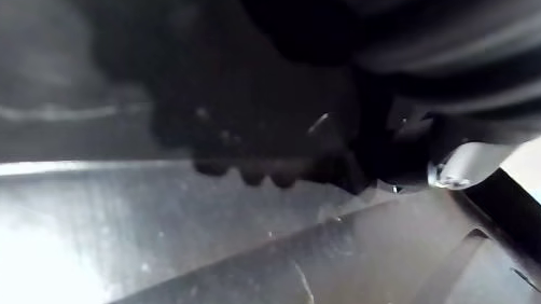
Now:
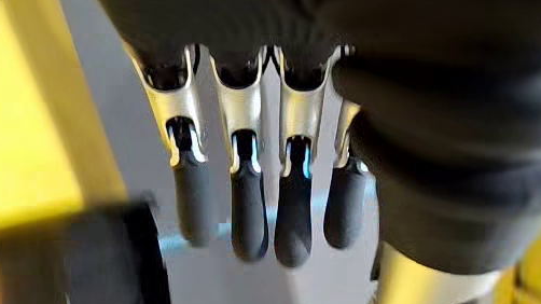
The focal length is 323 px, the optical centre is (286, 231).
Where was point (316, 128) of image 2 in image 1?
moved
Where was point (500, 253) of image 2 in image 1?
moved
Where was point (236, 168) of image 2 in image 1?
moved
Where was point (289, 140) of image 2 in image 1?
moved
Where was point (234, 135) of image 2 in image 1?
moved
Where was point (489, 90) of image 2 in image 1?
on the gripper
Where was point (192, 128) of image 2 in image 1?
moved
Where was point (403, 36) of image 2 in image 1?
on the gripper
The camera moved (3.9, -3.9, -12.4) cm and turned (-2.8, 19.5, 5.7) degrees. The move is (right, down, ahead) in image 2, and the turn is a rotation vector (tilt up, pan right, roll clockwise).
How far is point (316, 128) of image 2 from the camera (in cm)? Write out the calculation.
In image 1: it moved, so can't triangulate
Depth by eye ≈ 13.1 cm
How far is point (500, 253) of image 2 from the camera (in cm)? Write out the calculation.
In image 1: it moved, so can't triangulate
Depth by eye ≈ 6.5 cm
